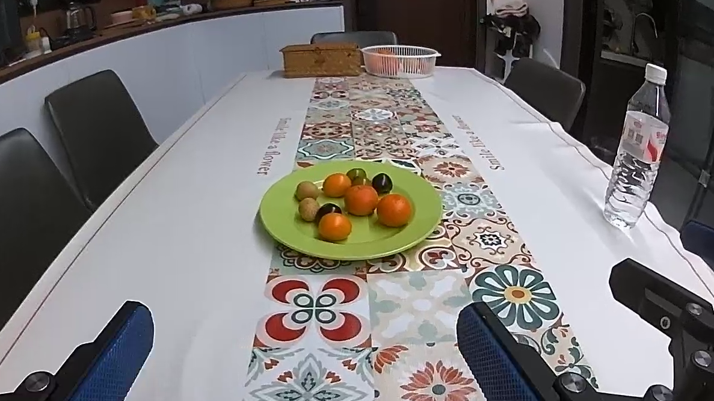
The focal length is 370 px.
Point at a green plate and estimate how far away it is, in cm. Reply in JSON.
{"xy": [370, 240], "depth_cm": 39.6}
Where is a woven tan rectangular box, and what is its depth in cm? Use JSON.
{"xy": [307, 61], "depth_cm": 114.3}
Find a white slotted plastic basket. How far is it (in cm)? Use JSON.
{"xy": [384, 61], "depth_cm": 108.1}
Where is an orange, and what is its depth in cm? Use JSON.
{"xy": [394, 210], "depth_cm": 39.9}
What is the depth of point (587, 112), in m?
1.641
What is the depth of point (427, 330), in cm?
28.9
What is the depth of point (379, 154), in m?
0.599
